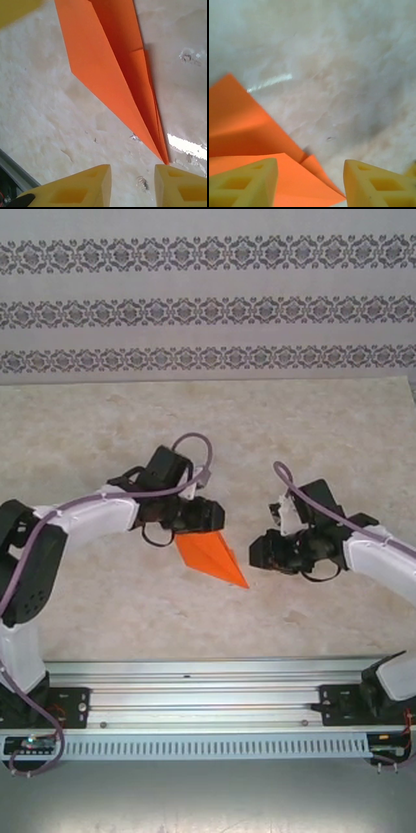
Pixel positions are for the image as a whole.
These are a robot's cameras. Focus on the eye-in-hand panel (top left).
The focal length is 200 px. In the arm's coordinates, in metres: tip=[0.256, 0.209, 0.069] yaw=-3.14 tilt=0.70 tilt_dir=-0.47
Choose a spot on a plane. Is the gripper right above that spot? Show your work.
Plane: pixel (107, 62)
Spot straight below the gripper: (183, 137)
Offset right in the image ≈ -0.071 m
Offset up in the image ≈ 0.055 m
Image right, in the arm's axes = (cos(yaw), sin(yaw)) = (cos(-3.14), sin(-3.14)) = (-1.000, -0.002)
Image up, in the arm's axes = (-sin(yaw), cos(yaw)) = (0.002, -1.000)
Move = offset right · image right + offset up · image up = -0.071 · (-1.000, -0.002) + 0.055 · (0.002, -1.000) = (0.071, -0.055) m
Goal = tip + move = (0.256, 0.209) + (0.071, -0.055) = (0.327, 0.154) m
Distance to move = √(0.071² + (-0.055)²) = 0.090 m
Lined up (within 0.02 m)? 0.090 ≥ 0.02, so no
